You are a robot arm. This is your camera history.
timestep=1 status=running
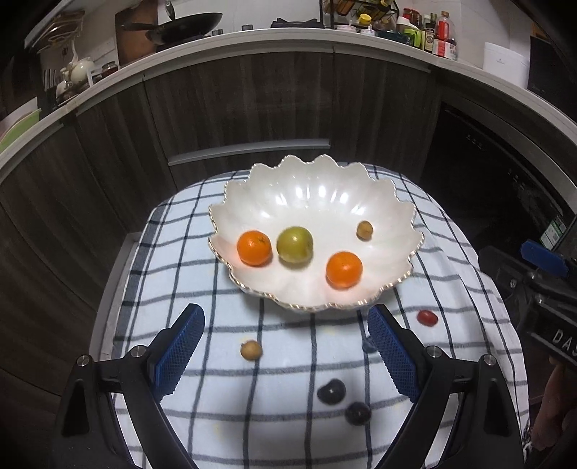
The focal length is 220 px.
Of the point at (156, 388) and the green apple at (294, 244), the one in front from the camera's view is the point at (156, 388).
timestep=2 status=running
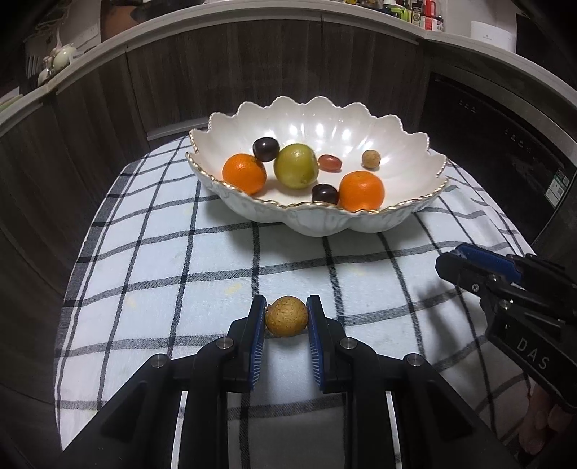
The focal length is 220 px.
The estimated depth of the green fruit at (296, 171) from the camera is 205 mm.
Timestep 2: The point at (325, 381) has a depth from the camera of 62 mm.
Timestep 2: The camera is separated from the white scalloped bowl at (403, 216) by 145 mm.
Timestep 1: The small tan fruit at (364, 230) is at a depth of 308 mm.
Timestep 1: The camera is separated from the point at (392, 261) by 266 mm.
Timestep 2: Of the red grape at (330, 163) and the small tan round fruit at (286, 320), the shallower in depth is the small tan round fruit.
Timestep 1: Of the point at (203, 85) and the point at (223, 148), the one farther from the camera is the point at (223, 148).
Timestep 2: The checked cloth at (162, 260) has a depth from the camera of 179 mm.
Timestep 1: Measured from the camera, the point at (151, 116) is 540 mm away.
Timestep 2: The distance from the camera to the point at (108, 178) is 643 mm.
